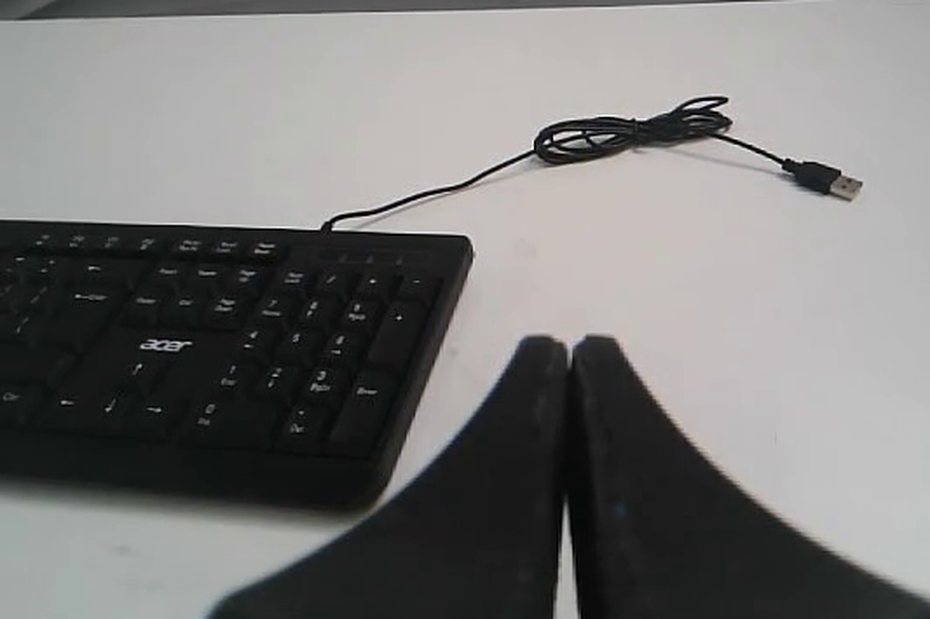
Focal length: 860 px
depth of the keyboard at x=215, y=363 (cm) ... 34.4
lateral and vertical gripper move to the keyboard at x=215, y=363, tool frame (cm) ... 13.5 left / 10.7 down
